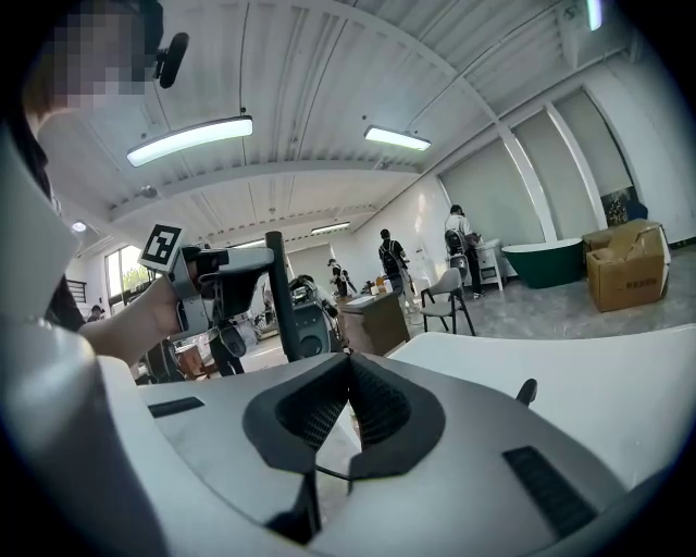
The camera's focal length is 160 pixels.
Give the depth of the point at <353, 135> relative to the camera. Roughly 1.95 m.
Could you check if the point at <479, 257> is closer to the camera than 4 m? Yes.
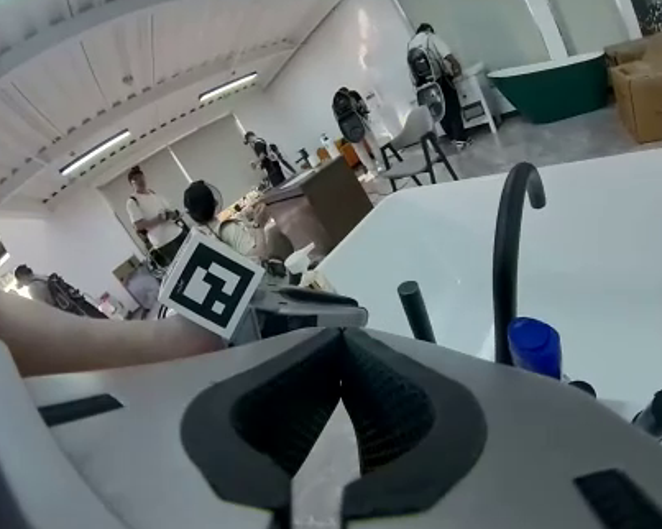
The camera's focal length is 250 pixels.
Give the depth of the point at <523, 20> relative to the camera. Roughly 1.51 m.
Could you check if the point at <326, 73> is closer to the camera than 8 m? Yes.
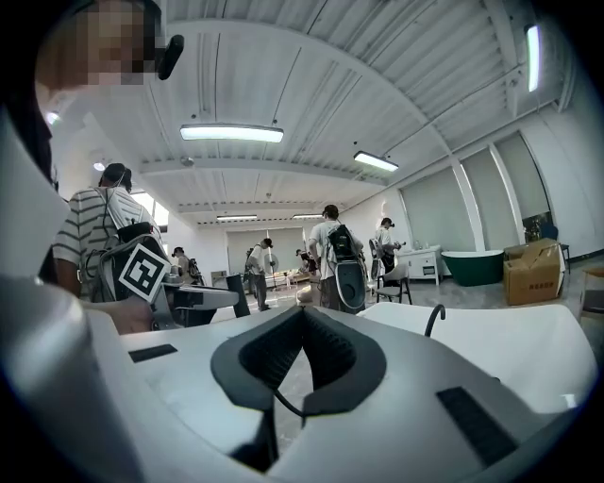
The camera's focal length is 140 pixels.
Give the depth of the point at <403, 253> relative to the camera. Roughly 3.17 m.
Could you check if the point at <408, 147> is closer to the camera than 5 m? Yes.
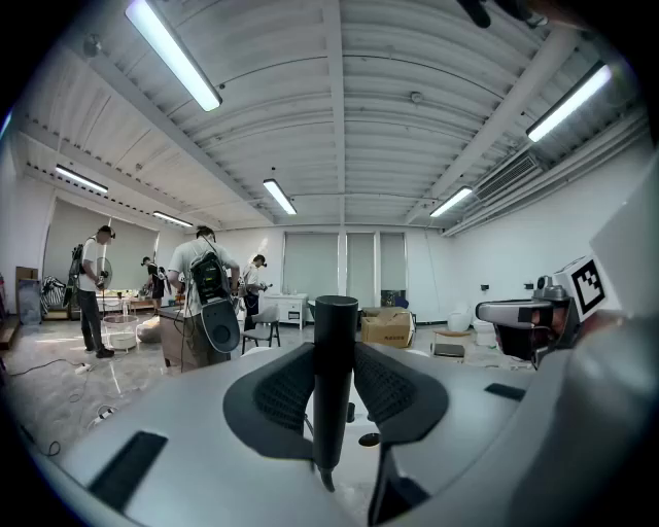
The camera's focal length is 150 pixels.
Give the depth of the point at <237, 240> relative to the camera. Roughly 4.41 m.
Could you check if the point at <266, 260> is closer to the camera than 2.2 m? No.
